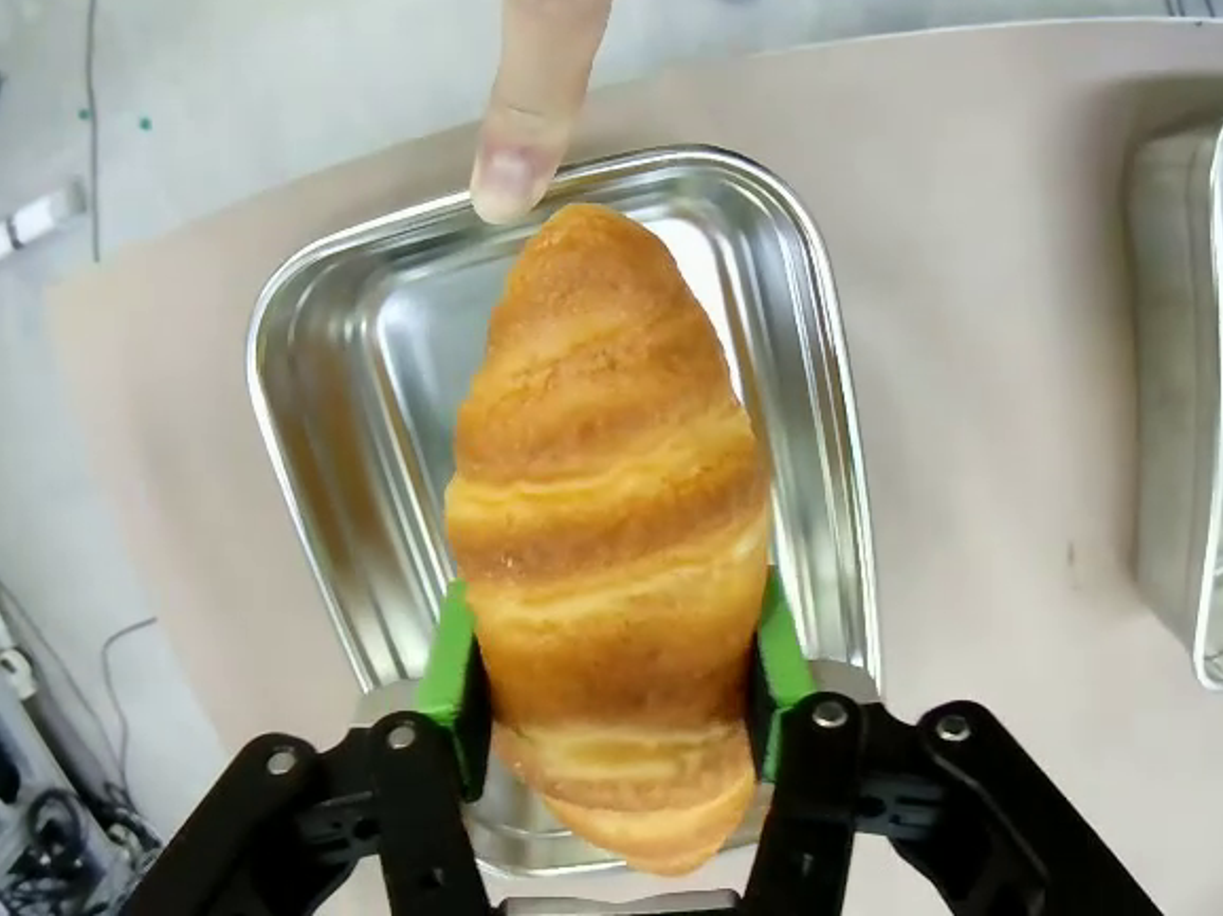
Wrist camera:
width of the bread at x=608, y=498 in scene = 5 cm
